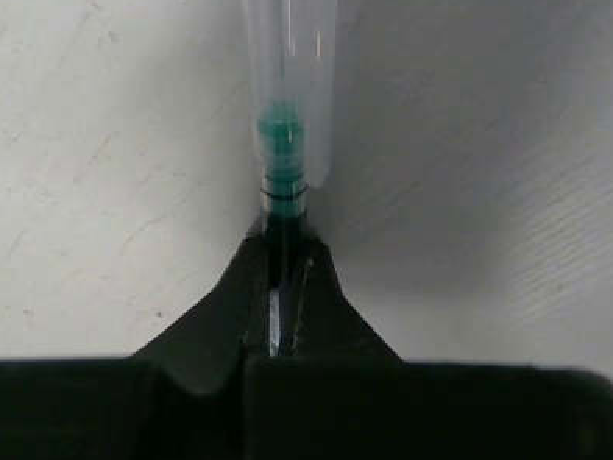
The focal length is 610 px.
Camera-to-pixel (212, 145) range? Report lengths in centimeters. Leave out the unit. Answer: 12.2
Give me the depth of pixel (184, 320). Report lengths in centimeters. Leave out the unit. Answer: 9.6
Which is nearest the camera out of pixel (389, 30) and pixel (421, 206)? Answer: pixel (389, 30)
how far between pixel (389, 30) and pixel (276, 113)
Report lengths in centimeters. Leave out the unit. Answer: 2.6
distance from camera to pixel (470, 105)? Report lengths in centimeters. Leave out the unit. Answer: 10.9
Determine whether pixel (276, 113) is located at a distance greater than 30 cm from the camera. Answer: No
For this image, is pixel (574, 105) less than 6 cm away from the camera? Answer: No
